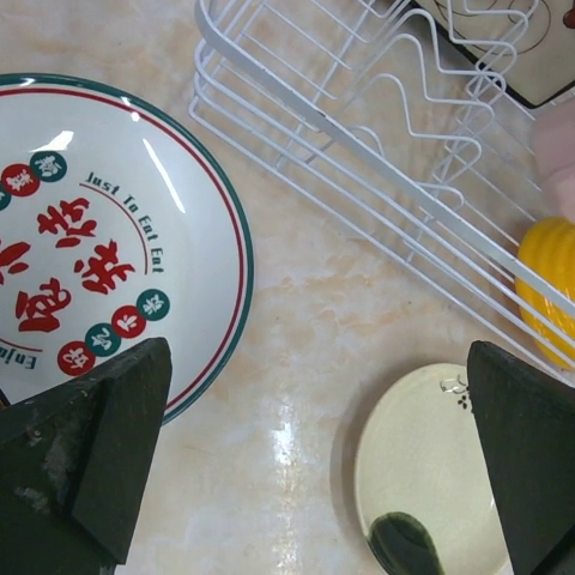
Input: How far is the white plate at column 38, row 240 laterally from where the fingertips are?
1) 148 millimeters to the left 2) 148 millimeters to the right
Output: 1
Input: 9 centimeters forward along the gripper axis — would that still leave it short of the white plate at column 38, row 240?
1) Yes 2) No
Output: 1
